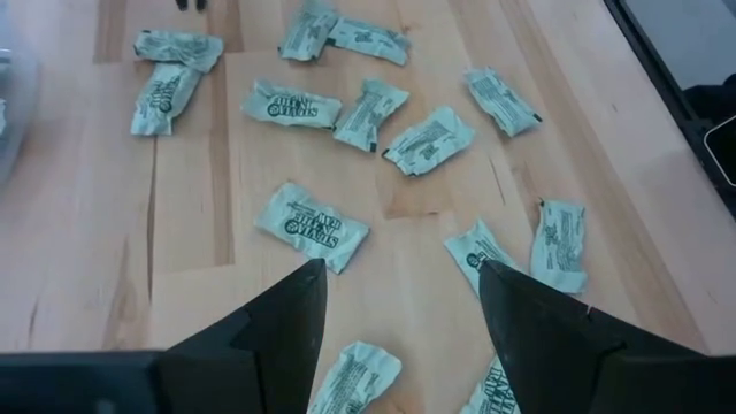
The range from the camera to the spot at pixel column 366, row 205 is 22.6 centimeters.
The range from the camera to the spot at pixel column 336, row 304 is 20.2 centimeters.
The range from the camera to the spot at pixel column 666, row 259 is 22.7 centimeters.
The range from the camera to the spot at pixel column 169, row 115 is 23.3 centimeters.
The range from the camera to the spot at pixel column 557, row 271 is 21.4 centimeters.
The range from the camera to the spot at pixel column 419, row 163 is 23.6 centimeters.
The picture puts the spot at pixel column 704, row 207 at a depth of 24.4 centimeters.
